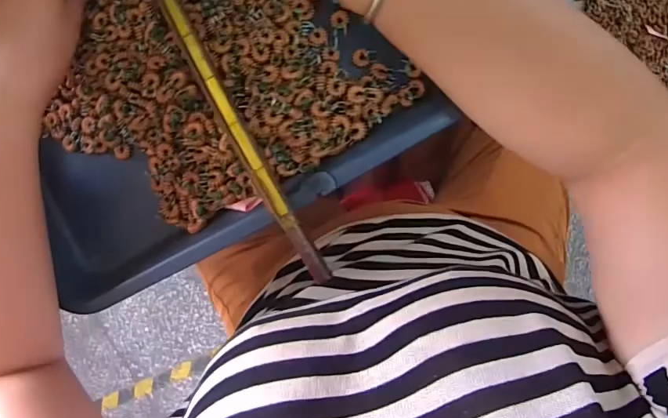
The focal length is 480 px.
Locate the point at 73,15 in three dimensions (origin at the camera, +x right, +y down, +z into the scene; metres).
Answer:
(-0.171, -0.120, 0.259)

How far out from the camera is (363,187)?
1.00 meters

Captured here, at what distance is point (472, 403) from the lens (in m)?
0.18

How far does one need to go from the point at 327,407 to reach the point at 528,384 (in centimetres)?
8.7

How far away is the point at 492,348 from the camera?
196 millimetres

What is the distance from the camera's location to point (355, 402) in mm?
201

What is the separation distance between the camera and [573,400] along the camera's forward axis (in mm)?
168

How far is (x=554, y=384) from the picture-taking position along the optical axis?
0.581ft

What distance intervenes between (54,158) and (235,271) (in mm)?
250

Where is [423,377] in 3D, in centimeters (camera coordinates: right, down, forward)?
(3.8, 7.5, 19.9)

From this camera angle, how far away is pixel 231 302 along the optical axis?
0.53 metres

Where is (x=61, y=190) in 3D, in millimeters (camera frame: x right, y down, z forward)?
(-207, -9, 323)

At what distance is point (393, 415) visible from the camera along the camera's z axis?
0.20 m

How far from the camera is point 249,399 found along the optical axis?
0.21 meters
